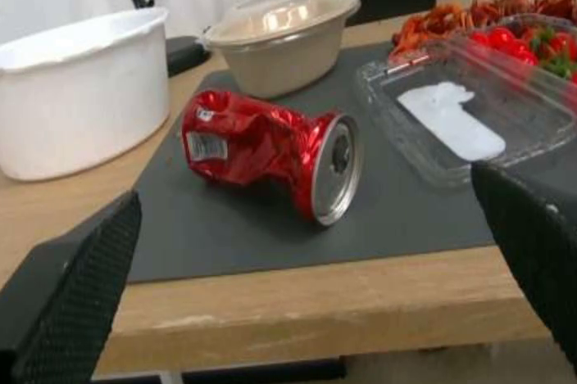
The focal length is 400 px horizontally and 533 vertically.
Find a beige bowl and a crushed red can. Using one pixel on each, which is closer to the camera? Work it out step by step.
Beige bowl: at (279, 41), depth ≈ 39.3 cm
Crushed red can: at (242, 139), depth ≈ 26.8 cm
Compare the depths: 26.8 < 39.3
Closer to the camera: crushed red can
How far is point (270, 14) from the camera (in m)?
0.473
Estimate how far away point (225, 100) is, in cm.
30.4
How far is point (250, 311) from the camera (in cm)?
19.8
